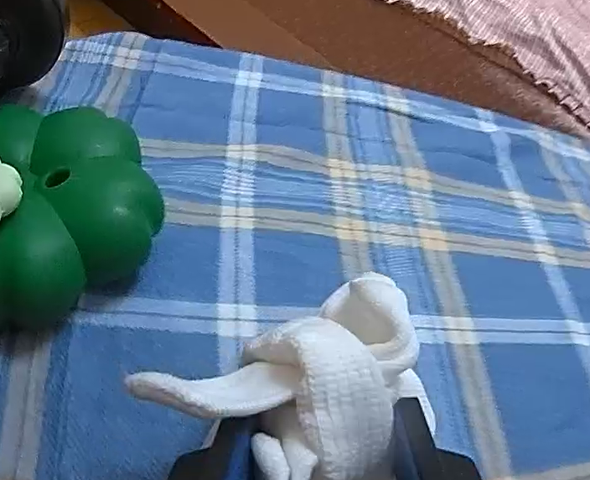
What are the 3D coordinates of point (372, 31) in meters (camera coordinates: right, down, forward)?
(0.124, -0.349, 0.805)

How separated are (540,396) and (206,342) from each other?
0.418ft

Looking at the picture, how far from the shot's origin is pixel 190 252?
0.18 m

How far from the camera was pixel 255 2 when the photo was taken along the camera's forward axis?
95.3 centimetres

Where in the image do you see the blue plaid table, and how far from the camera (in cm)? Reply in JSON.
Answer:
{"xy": [504, 245], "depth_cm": 23.1}

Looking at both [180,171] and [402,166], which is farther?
[402,166]

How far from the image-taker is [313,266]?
7.60 inches

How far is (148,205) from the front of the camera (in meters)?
0.17

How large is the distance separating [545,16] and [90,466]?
0.88m

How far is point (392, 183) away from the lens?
23.8 centimetres

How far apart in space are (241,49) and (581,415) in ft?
3.30

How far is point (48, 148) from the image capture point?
0.539ft

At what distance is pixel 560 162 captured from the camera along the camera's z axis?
306mm

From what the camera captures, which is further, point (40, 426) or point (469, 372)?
point (469, 372)

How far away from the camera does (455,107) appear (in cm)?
30.6

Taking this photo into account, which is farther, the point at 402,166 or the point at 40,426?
the point at 402,166

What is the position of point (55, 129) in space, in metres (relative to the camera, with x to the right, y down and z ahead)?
(-0.087, -0.041, 0.171)

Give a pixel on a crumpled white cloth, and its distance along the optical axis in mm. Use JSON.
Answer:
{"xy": [337, 395], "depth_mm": 104}

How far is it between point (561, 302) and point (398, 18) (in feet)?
2.21
